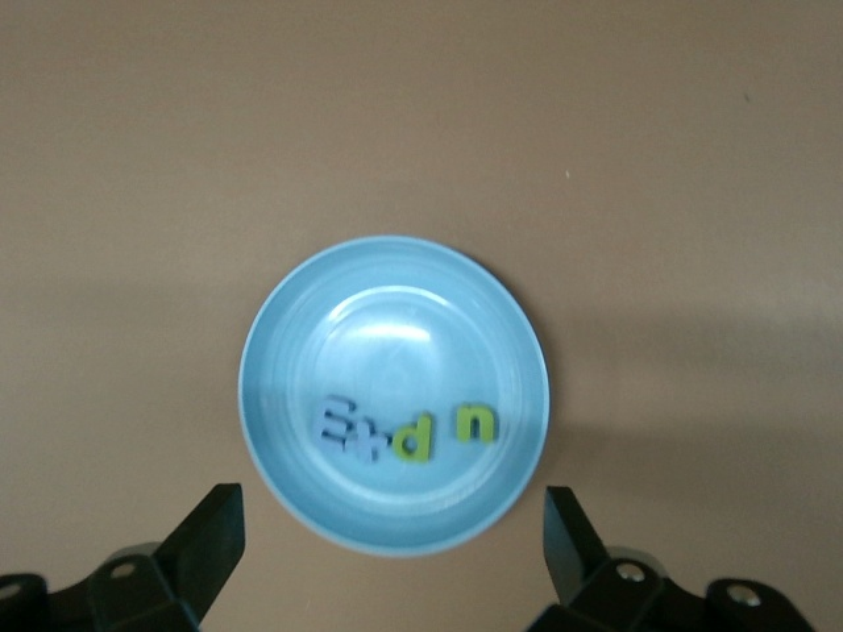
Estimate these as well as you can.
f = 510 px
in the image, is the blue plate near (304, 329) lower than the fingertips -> no
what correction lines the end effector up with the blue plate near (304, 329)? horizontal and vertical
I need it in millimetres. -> left 71mm; up 41mm
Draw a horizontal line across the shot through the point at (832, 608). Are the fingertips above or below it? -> above
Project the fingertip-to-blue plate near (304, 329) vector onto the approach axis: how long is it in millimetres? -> 184mm
